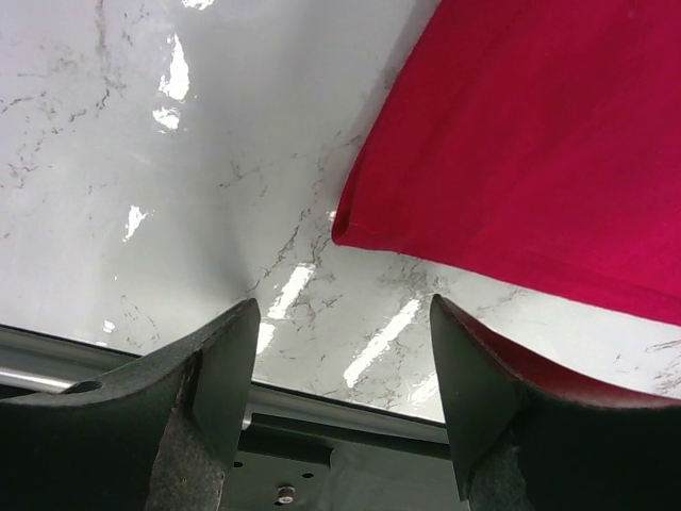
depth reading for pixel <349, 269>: 149 millimeters
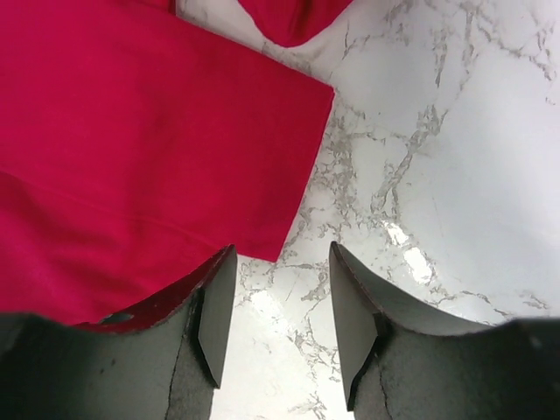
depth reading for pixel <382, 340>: 70 millimeters
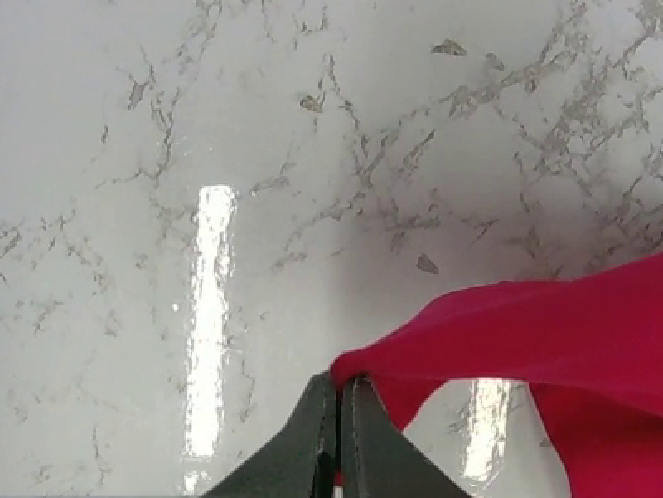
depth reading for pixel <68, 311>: 288 millimeters
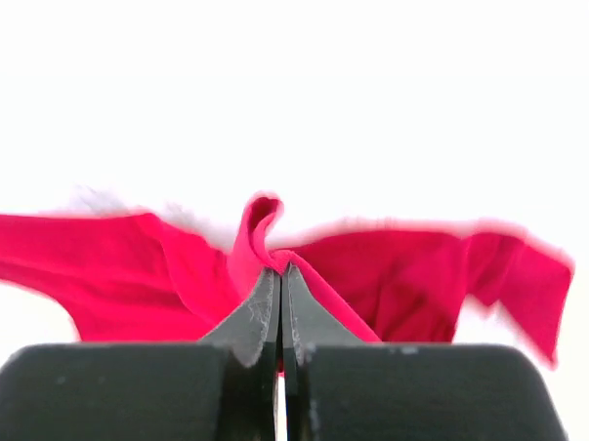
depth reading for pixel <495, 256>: 408 millimeters
